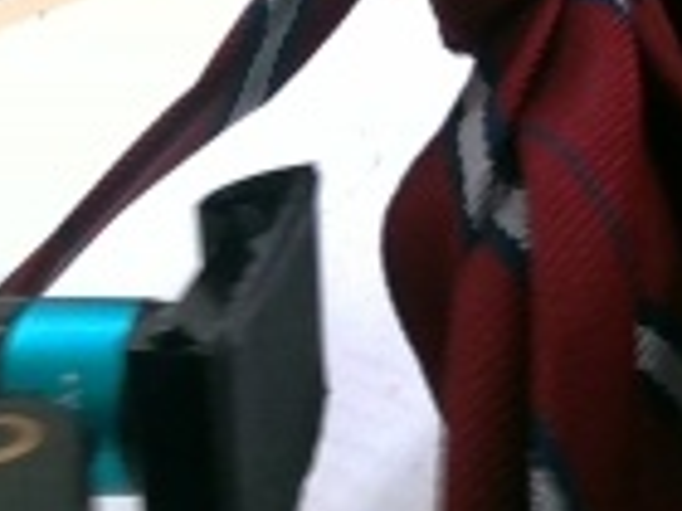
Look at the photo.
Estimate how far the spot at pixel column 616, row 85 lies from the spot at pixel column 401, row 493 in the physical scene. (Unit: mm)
around 196 millimetres
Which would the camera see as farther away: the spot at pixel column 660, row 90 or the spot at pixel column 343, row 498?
the spot at pixel column 343, row 498
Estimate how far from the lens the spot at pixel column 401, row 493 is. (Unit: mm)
around 279 millimetres
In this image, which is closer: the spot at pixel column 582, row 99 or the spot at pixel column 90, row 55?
the spot at pixel column 582, row 99
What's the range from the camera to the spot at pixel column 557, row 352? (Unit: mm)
around 93 millimetres
